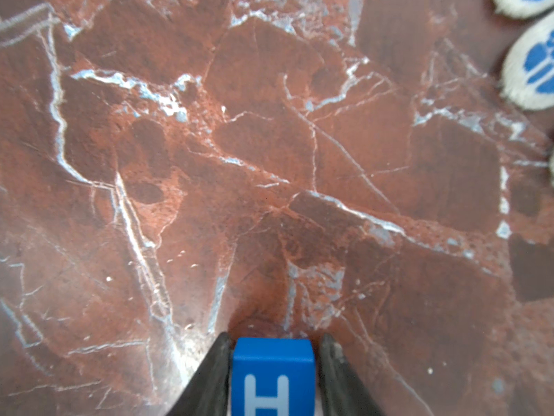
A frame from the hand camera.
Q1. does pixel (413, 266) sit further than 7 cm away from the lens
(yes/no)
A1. Yes

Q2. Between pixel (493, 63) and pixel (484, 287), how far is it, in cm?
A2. Approximately 8.8 cm

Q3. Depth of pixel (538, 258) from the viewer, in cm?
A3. Approximately 9.9 cm

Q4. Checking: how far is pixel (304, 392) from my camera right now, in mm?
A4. Approximately 82 mm

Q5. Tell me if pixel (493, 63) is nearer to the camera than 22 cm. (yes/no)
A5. Yes

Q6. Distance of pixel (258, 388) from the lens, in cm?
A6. Approximately 8.1 cm

